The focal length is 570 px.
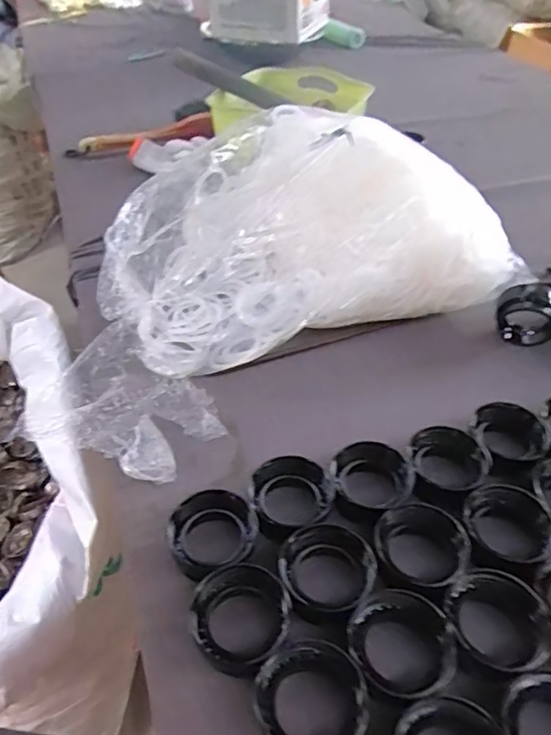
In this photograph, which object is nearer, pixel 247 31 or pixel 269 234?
pixel 269 234

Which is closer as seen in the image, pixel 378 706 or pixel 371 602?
pixel 378 706

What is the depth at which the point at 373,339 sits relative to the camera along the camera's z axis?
2.079 feet

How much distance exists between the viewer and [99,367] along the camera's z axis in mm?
567

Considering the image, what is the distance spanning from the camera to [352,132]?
564mm

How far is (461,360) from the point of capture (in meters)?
0.615

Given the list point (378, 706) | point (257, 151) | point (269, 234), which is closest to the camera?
point (378, 706)

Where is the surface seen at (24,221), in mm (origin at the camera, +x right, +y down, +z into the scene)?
(-987, -573, 2254)

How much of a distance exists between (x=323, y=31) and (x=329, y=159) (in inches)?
41.90

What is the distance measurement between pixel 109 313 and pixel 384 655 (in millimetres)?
380

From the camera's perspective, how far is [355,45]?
152.0 cm

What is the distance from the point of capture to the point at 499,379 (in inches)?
23.85

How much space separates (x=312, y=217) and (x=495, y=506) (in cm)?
33.1

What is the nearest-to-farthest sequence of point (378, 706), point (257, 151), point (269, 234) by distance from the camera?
point (378, 706) < point (269, 234) < point (257, 151)

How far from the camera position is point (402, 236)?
55.3 centimetres

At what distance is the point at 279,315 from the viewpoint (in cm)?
62.0

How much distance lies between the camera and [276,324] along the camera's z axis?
24.24 inches

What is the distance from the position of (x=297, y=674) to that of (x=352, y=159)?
0.463 metres

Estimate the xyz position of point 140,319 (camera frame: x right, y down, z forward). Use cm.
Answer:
(-13.6, -4.8, 57.6)

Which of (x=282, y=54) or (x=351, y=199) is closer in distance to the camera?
(x=351, y=199)

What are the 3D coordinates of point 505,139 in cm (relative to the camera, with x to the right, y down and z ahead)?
(43.5, -43.2, 108.5)

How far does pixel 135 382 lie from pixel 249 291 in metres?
0.171

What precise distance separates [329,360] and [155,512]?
9.97 inches
